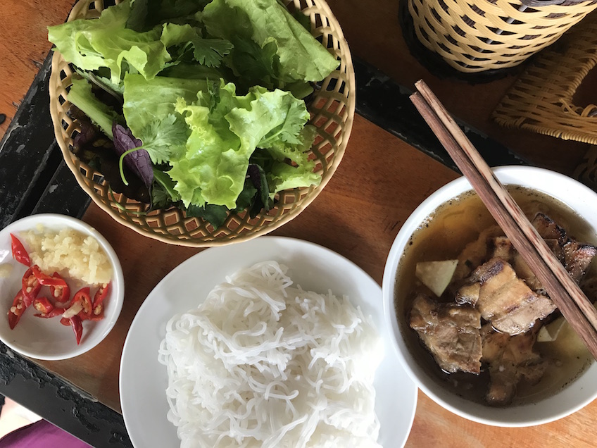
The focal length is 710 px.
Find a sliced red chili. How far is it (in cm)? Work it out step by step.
Pixel: (30, 286)
Edges: (28, 306), (31, 268)
Apparent span = sqrt((31 - 28)**2 + (306 - 268)**2) = 38 px
Real span ~ 2.7 cm
Depth = focal length * real span / apparent span = 710 * 2.7 / 38 = 50.4 cm
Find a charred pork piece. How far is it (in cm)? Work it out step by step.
Pixel: (508, 298)
Edges: (476, 268), (534, 322)
Apparent span = sqrt((534 - 476)**2 + (322 - 268)**2) = 79 px
Real span ~ 5.1 cm
Depth = focal length * real span / apparent span = 710 * 5.1 / 79 = 45.8 cm
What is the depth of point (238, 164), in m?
0.41
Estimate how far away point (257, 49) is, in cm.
43.7
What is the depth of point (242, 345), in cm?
48.6
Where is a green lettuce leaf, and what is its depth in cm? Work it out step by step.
Pixel: (230, 139)
Edges: (177, 190), (286, 91)
Apparent span = sqrt((286 - 177)**2 + (190 - 91)**2) = 147 px
Real span ~ 8.5 cm
Depth = focal length * real span / apparent span = 710 * 8.5 / 147 = 41.1 cm
